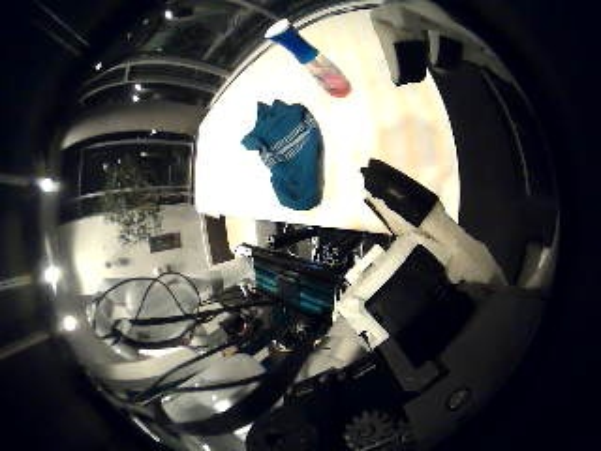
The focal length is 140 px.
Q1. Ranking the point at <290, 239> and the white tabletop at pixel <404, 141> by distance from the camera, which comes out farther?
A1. the point at <290, 239>

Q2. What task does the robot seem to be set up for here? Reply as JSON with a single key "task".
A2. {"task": "handling items on a table, possibly picking up or folding a cloth"}

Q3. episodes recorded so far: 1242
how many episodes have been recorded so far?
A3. 1242 episodes have been recorded so far.

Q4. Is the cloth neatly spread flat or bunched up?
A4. The cloth is bunched up rather than spread flat.

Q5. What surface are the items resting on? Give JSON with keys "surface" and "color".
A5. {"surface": "table", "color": "white"}

